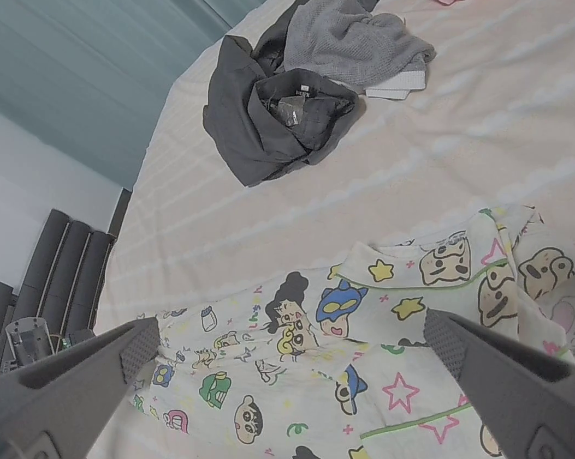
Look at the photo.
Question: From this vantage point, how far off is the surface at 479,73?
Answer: Approximately 244 millimetres.

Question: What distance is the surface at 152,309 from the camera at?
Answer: Approximately 481 millimetres.

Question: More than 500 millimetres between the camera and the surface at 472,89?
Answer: No.

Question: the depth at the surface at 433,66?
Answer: Approximately 294 millimetres.

